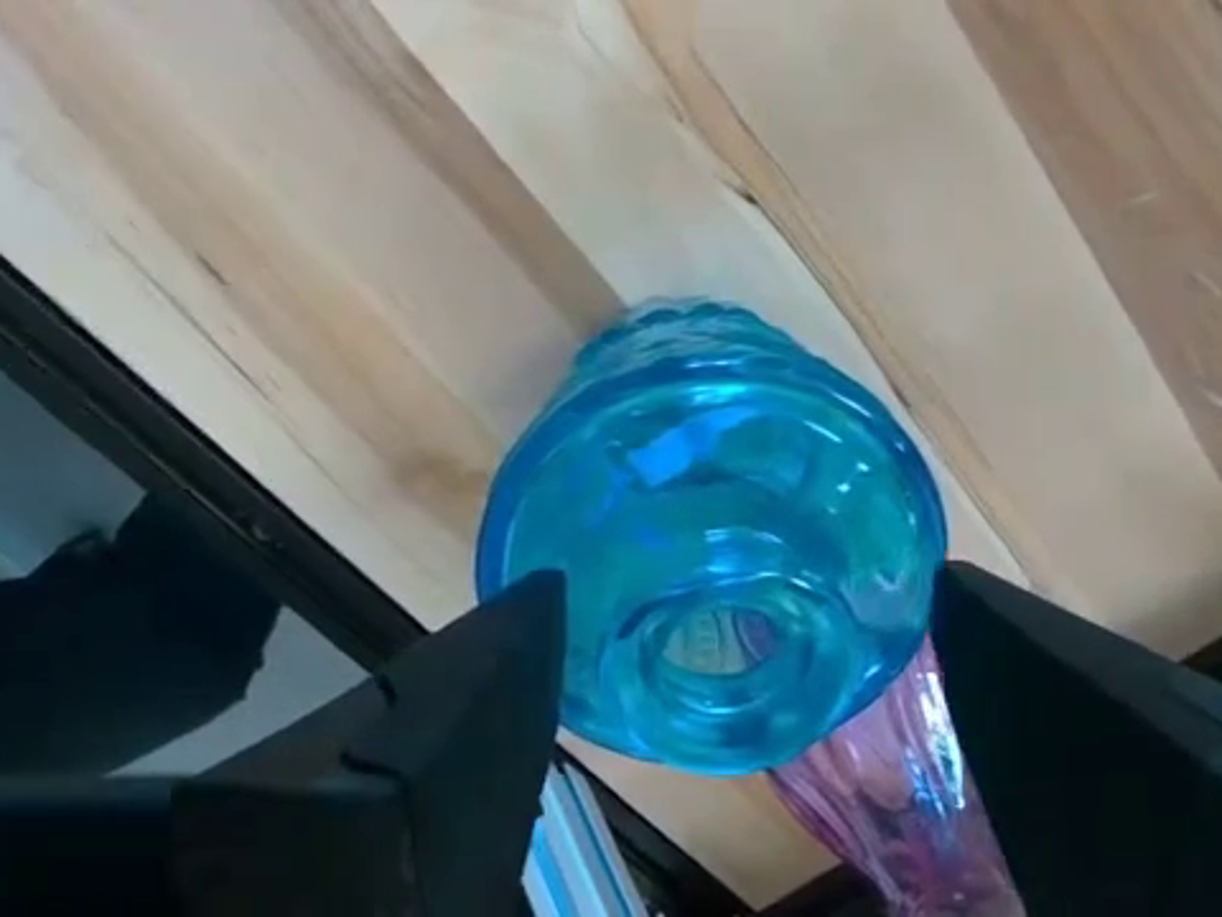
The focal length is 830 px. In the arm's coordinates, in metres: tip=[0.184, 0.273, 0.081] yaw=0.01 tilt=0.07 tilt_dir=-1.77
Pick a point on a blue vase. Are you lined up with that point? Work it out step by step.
Blue vase: at (714, 480)
Spot straight below the gripper: (756, 600)
Gap right in the picture ≈ -0.006 m
Gap up in the picture ≈ 0.015 m
Picture right, in the arm's axes = (cos(yaw), sin(yaw)) = (cos(0.01), sin(0.01)) = (1.000, 0.010)
Picture up, in the arm's axes = (-sin(yaw), cos(yaw)) = (-0.010, 1.000)
Move = gap right * picture right + gap up * picture up = -0.006 * (1.000, 0.010) + 0.015 * (-0.010, 1.000) = (-0.006, 0.015) m
Target = tip + move = (0.184, 0.273) + (-0.006, 0.015) = (0.178, 0.288) m
Distance to move = sqrt((-0.006)^2 + 0.015^2) = 0.016 m
Lined up (within 0.02 m)? 0.016 < 0.02, so yes
